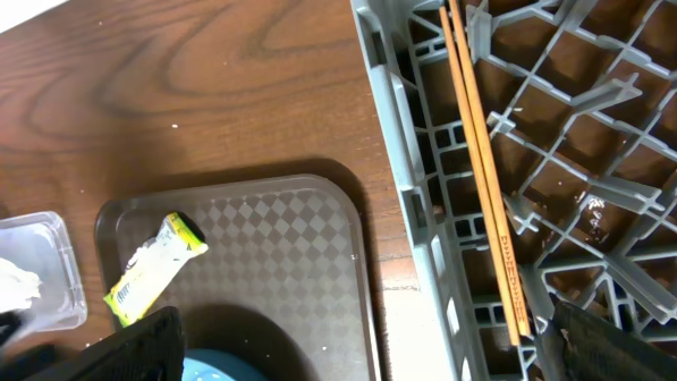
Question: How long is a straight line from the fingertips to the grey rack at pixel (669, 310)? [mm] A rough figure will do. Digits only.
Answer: 160

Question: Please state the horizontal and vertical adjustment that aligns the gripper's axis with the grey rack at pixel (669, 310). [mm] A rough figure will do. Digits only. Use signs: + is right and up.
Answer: (142, -43)

